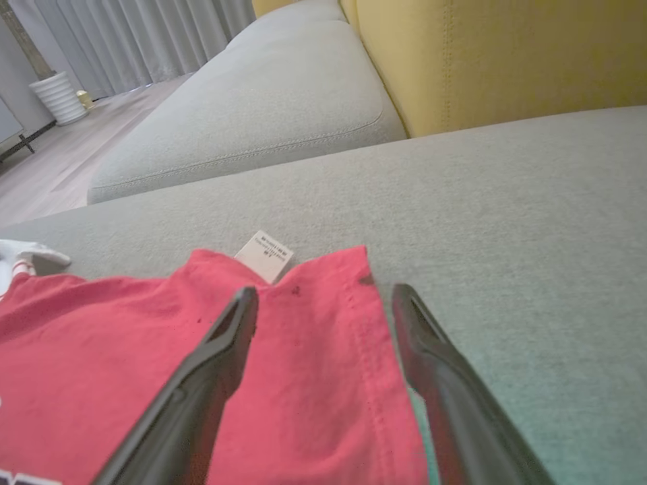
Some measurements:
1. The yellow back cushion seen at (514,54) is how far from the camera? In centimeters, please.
38.7
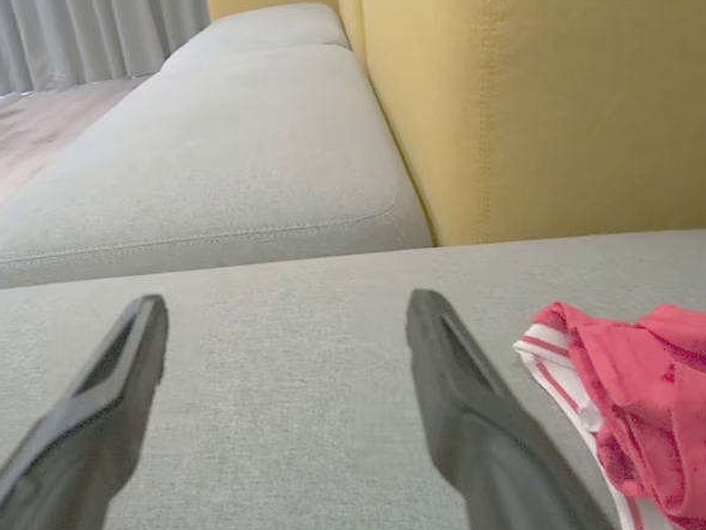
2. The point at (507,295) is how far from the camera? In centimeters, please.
39.5
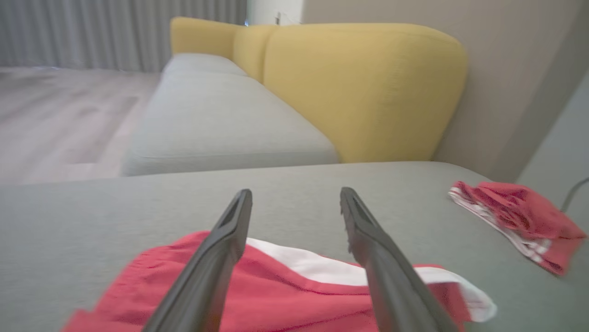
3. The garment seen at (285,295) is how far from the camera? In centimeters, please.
18.7
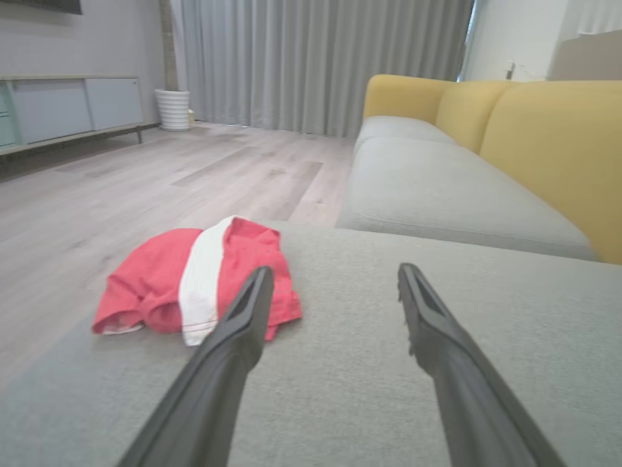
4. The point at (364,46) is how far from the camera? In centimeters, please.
340.9
